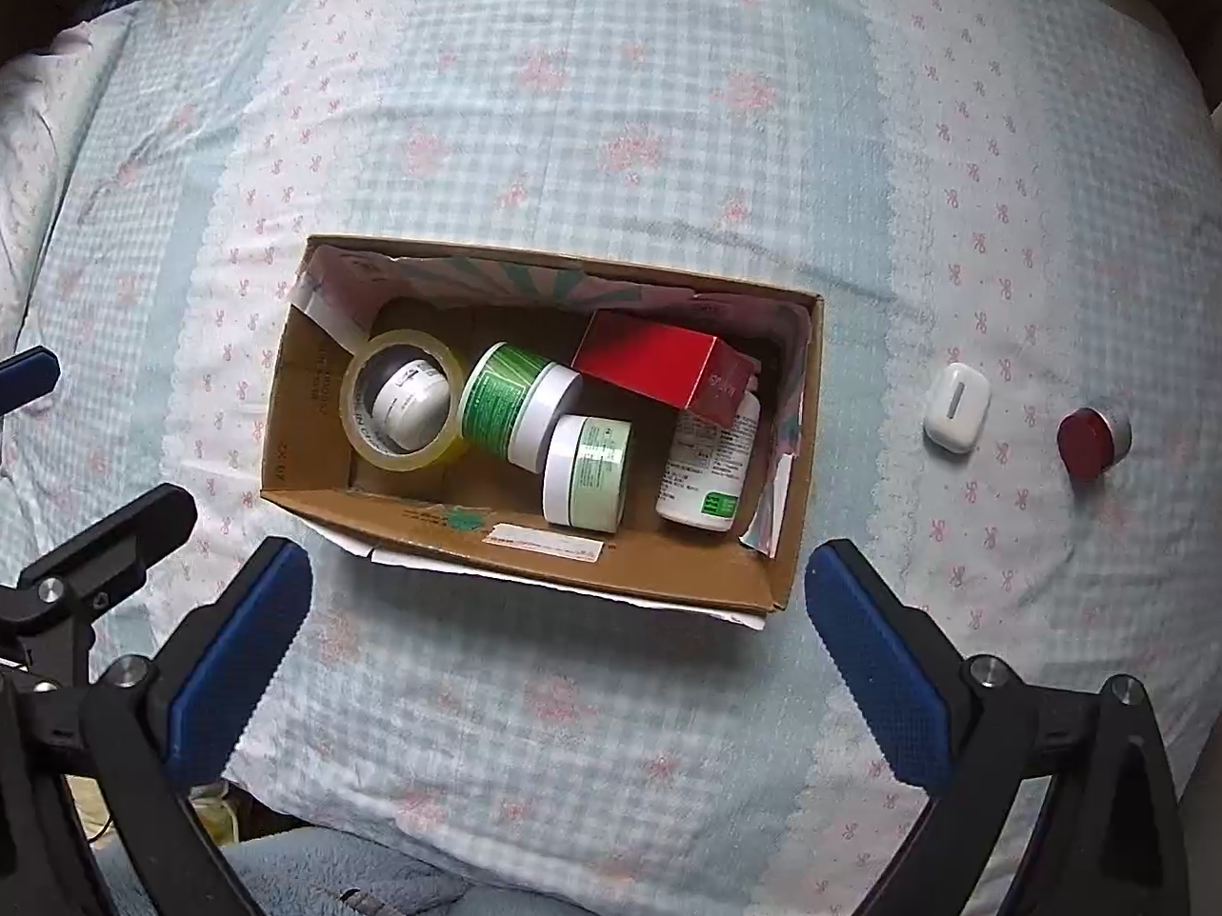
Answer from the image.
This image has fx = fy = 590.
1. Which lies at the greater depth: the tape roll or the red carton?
The tape roll.
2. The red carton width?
4.2 centimetres.
